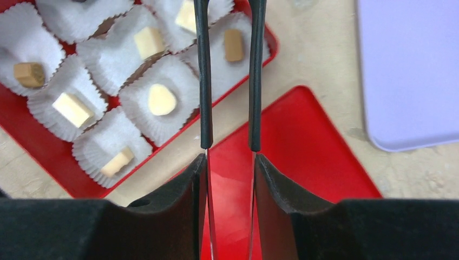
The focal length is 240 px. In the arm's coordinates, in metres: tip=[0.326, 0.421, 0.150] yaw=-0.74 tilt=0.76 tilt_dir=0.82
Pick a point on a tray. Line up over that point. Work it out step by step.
Tray: pixel (46, 148)
Going straight down, the gripper lands at: (231, 131)
Gap right in the image ≈ -0.190 m
Gap up in the image ≈ -0.011 m
Image right, in the arm's axes = (cos(yaw), sin(yaw)) = (cos(-0.74), sin(-0.74)) = (0.738, -0.674)
Image up, in the arm's axes = (-sin(yaw), cos(yaw)) = (0.674, 0.738)
Move = gap right · image right + gap up · image up = -0.190 · (0.738, -0.674) + (-0.011) · (0.674, 0.738) = (-0.148, 0.120) m
Goal = tip + move = (0.326, 0.421) + (-0.148, 0.120) = (0.178, 0.541) m
Distance to move = √((-0.148)² + 0.120²) = 0.191 m
Lined up before moving (within 0.02 m)? 0.191 ≥ 0.02, so no
